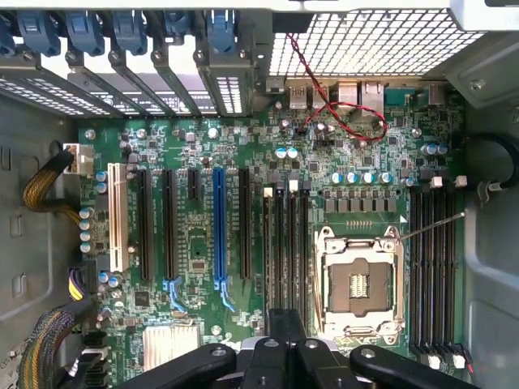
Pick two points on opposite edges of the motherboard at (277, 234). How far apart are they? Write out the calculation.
Physical size: about 31.8 cm
Edge pixels: (82, 241), (461, 228)
Size in the image = sqrt((461 - 82)^2 + (241 - 228)^2) = 379 px
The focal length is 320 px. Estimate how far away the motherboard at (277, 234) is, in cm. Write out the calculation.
Distance from the camera = focal length * physical size / size in the image = 320 * 31.8 / 379 = 26.8 cm
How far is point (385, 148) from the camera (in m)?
0.266
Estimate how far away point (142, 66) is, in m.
0.156
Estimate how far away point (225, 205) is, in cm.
25.9
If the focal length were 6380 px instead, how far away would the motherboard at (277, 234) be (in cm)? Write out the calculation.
Distance from the camera = focal length * physical size / size in the image = 6380 * 31.8 / 379 = 535.3 cm
